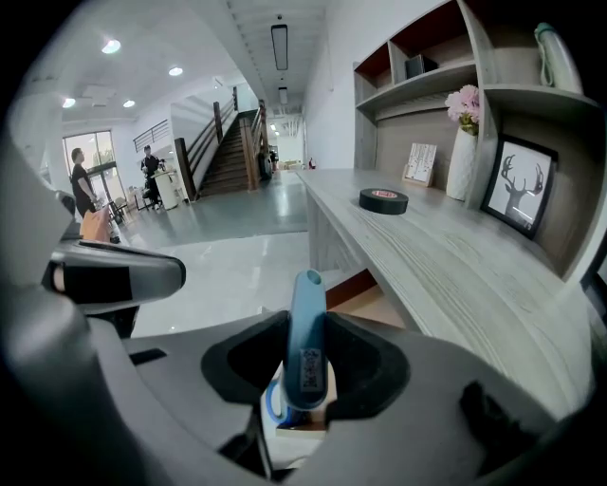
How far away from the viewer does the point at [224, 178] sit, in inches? 103.7 inches.
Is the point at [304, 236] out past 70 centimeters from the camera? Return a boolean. True
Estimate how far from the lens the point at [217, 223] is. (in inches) 52.9 inches.
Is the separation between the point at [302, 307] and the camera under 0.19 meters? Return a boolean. True
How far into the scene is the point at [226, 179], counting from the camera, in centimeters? 262.3 centimeters.
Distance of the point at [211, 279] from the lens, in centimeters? 101.0 centimeters.
